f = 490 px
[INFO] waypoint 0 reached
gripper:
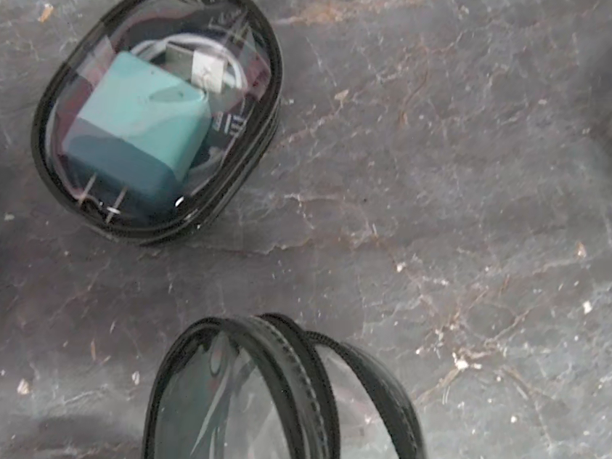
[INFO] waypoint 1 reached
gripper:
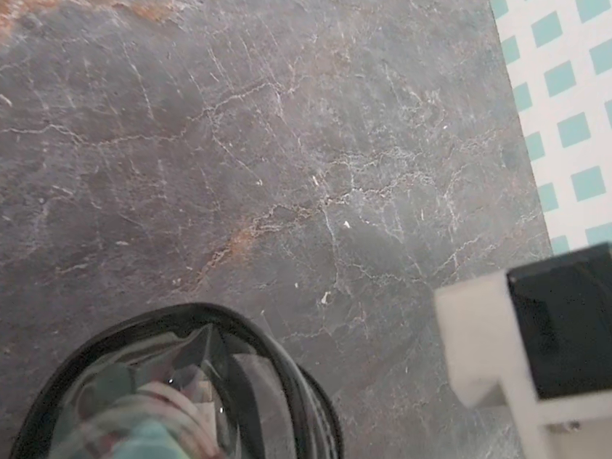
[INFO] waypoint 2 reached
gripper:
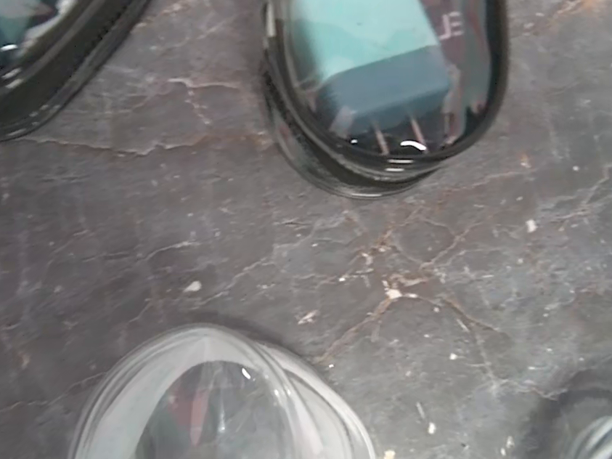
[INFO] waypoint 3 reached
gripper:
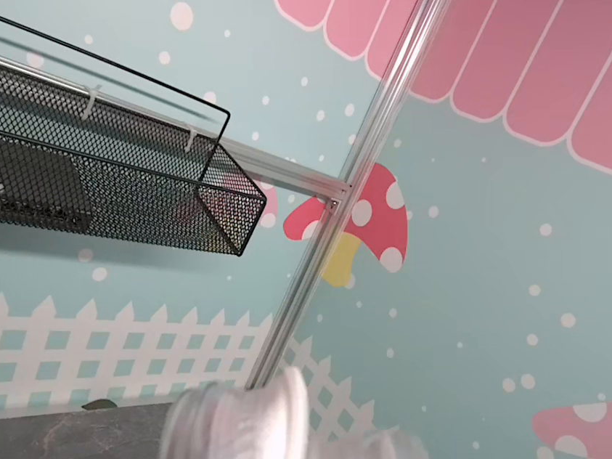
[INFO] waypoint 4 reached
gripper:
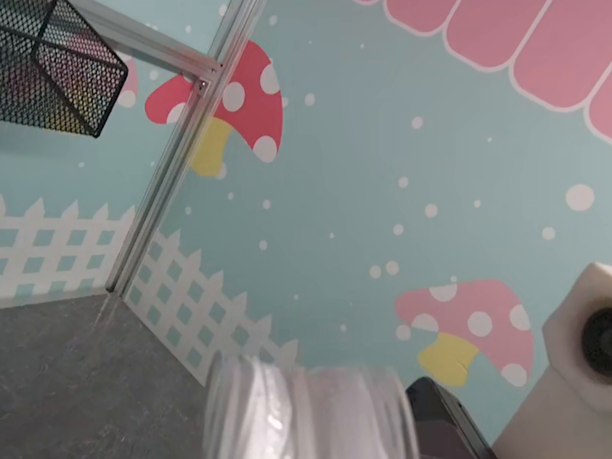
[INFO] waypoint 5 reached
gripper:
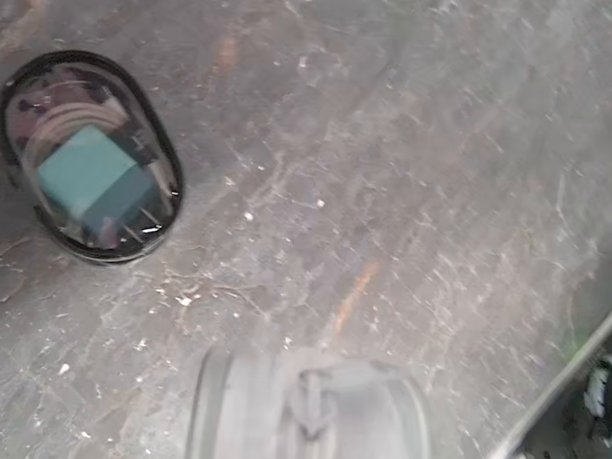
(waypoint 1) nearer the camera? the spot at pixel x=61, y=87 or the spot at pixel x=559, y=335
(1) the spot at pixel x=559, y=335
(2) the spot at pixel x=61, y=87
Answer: (1)
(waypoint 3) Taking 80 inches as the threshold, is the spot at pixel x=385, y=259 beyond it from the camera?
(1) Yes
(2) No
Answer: (2)
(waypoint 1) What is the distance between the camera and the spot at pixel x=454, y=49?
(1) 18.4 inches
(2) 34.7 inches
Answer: (1)
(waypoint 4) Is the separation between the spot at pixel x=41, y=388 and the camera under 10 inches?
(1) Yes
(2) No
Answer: (2)
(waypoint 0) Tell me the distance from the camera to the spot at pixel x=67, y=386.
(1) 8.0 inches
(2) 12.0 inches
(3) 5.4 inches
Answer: (1)
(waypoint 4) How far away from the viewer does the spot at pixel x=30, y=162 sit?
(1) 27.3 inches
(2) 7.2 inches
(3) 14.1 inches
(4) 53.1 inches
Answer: (1)
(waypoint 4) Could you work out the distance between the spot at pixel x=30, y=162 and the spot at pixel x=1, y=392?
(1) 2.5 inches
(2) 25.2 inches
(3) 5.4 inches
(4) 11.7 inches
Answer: (4)
